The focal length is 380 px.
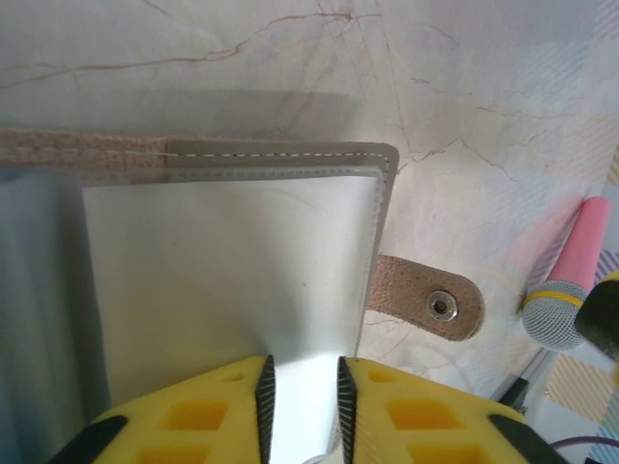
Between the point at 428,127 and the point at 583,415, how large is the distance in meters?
0.657

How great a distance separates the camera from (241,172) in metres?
0.070

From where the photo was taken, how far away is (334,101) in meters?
0.102

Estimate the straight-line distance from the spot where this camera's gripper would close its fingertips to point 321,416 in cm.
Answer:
2.4

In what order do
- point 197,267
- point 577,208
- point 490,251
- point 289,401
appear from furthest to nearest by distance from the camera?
point 577,208, point 490,251, point 289,401, point 197,267

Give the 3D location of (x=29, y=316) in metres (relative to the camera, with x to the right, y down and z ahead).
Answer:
(-0.042, 0.013, 0.057)

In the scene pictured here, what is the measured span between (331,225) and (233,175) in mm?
27

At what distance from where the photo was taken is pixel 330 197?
8.4 cm

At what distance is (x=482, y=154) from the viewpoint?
178mm

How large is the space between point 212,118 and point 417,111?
0.080 meters

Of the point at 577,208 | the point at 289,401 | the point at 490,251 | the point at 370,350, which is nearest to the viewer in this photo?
the point at 289,401

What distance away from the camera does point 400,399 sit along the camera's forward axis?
69 millimetres

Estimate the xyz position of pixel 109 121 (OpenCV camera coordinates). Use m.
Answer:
(-0.034, -0.020, 0.066)

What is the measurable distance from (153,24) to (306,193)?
0.137ft

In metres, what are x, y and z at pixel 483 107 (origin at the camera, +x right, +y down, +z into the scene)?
(0.079, -0.055, 0.165)

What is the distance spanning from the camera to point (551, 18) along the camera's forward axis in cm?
19.2

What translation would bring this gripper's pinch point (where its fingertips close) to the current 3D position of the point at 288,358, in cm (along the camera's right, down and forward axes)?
(-0.5, -0.4, 0.1)

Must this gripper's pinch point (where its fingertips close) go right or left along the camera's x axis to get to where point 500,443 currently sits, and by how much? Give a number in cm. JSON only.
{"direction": "right", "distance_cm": 2.8}

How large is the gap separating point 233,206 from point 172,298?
20mm

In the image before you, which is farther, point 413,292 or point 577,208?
point 577,208

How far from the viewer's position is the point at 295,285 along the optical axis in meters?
0.087

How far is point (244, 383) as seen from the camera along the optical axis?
2.93 inches

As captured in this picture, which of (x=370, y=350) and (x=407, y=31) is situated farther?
(x=370, y=350)

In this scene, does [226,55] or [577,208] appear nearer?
[226,55]

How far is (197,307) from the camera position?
0.243 ft

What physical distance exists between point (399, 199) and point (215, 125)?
8.1cm

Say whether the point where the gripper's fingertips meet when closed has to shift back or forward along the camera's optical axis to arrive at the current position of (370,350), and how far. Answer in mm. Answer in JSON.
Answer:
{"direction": "forward", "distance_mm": 63}
